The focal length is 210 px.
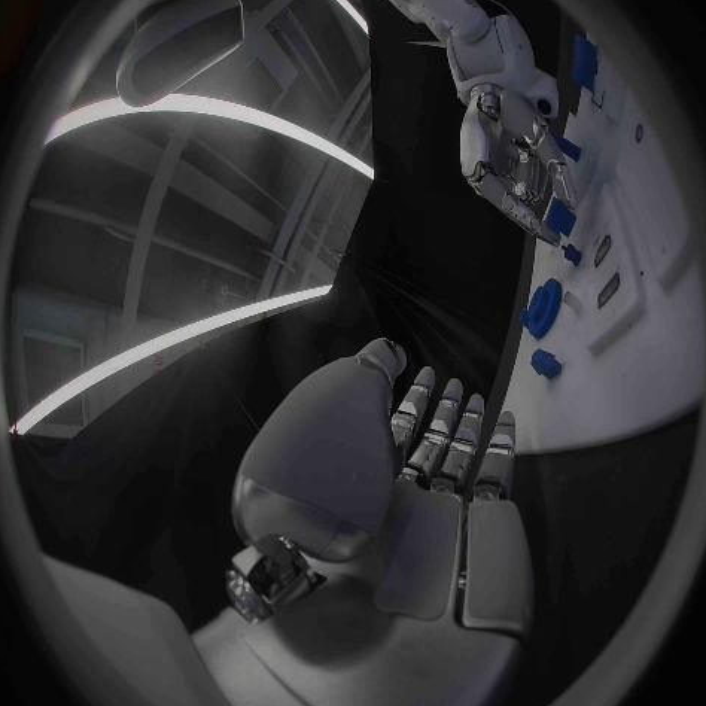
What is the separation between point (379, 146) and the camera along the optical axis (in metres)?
1.039

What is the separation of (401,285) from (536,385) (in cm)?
110.0

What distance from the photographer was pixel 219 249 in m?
1.732

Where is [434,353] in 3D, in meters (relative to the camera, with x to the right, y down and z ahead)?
(0.387, 0.003, 0.934)

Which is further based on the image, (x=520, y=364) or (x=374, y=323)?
(x=374, y=323)

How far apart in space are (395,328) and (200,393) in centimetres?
89.9

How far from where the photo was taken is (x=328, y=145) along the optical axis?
1.260m

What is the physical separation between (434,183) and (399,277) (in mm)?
536

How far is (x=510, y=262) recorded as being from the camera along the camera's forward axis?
2.849 ft

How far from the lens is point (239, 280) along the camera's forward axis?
2.125 meters

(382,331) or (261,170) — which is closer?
(382,331)

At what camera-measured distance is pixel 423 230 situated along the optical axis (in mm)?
1118

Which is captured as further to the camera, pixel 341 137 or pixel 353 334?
pixel 341 137

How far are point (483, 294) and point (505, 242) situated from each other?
0.932ft

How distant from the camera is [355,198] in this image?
9.358 feet

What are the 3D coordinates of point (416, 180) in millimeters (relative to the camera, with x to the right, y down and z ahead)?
(397, -874, 1088)

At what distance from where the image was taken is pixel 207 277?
1839 mm

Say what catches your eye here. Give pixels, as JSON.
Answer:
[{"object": "gear", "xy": [542, 309]}]
